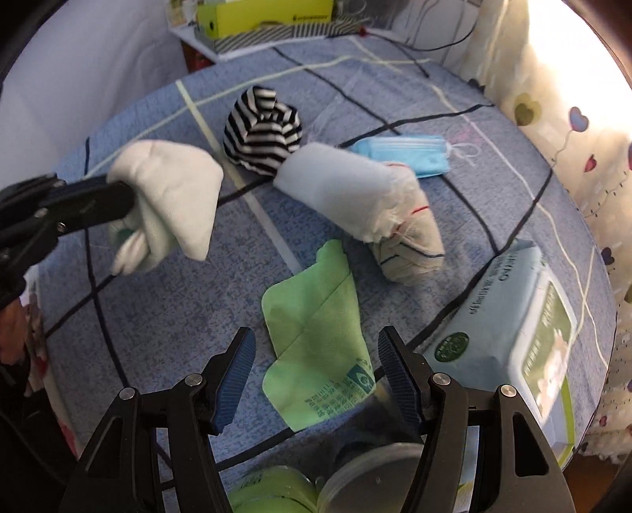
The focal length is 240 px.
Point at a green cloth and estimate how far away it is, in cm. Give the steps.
Position in the image: (316, 315)
Edge pixels: (271, 344), (360, 326)
Span in pixels = √((360 − 271)² + (344 − 326)²) = 91 px
Physical span ≈ 5.5 cm
Distance from the camera = focal length × physical span ÷ span in pixels = 240 × 5.5 ÷ 91 = 14.5 cm
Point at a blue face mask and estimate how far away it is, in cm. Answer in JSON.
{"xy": [407, 154], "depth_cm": 16.1}
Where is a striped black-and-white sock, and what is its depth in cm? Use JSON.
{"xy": [260, 126], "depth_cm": 16.4}
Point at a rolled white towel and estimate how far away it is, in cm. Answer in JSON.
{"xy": [348, 189], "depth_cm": 12.8}
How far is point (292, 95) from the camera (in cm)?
22.2
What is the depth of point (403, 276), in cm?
13.9
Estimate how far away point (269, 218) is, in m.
0.170
